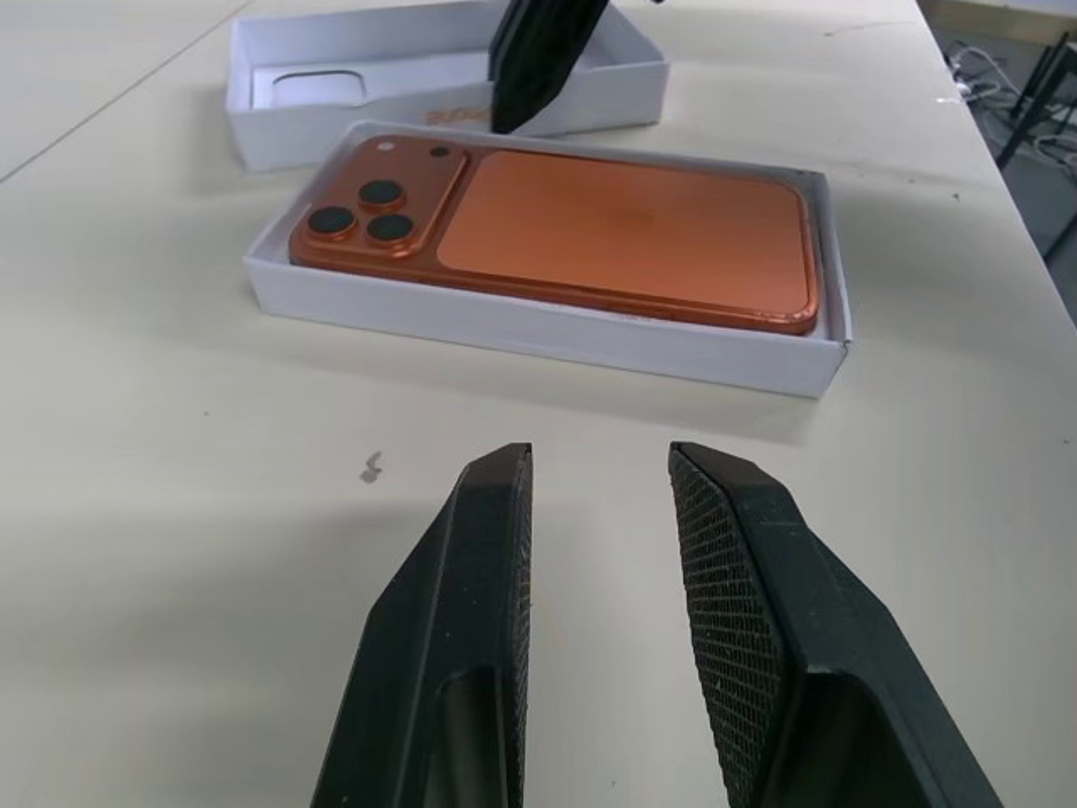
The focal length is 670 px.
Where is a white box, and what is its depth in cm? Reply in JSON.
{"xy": [779, 362], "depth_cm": 17.8}
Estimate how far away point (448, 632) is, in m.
0.061
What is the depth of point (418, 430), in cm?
17.4
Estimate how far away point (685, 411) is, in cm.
18.1
